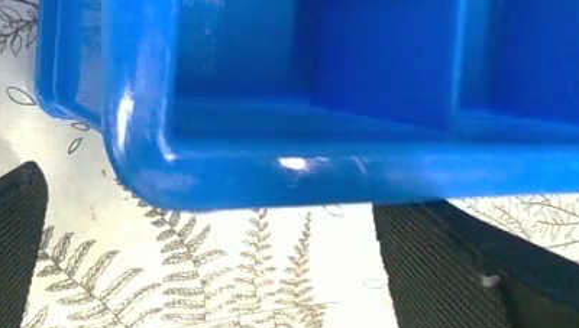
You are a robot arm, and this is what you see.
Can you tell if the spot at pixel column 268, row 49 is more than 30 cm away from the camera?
no
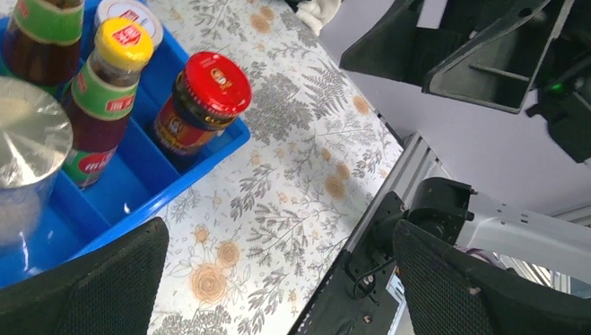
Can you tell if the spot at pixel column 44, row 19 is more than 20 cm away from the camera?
yes
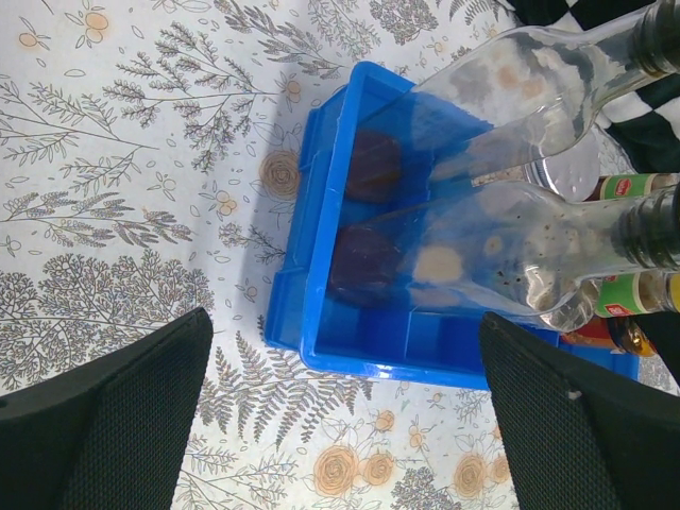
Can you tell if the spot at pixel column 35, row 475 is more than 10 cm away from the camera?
no
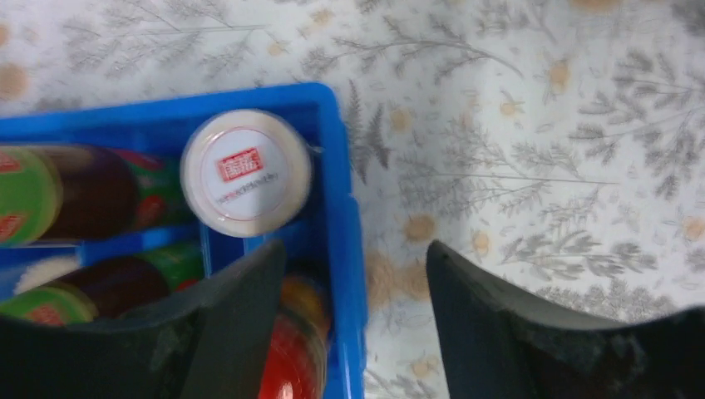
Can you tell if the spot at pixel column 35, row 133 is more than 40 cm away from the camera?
no
